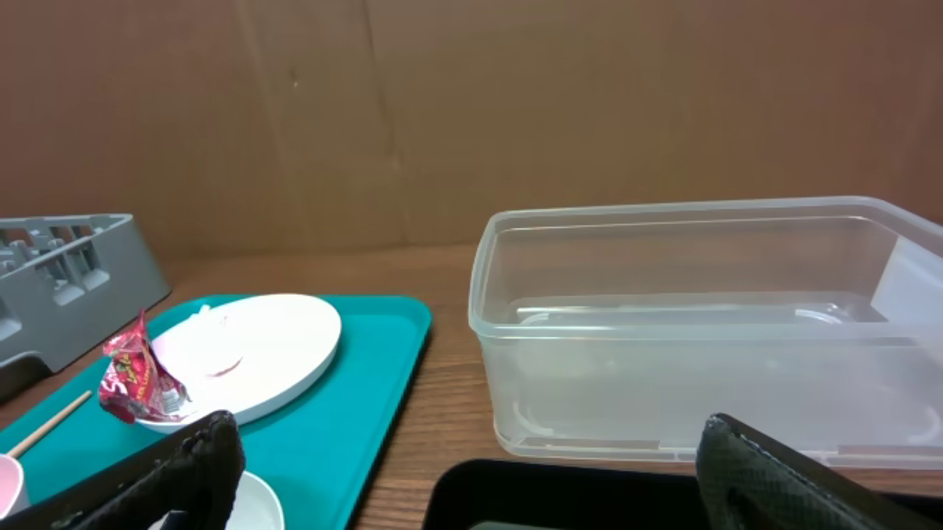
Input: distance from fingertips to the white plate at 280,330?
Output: Looks like 41.8cm.
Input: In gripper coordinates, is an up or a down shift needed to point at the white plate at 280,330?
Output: Shift down.
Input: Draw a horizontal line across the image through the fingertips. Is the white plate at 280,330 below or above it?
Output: The white plate at 280,330 appears above the fingertips in the image.
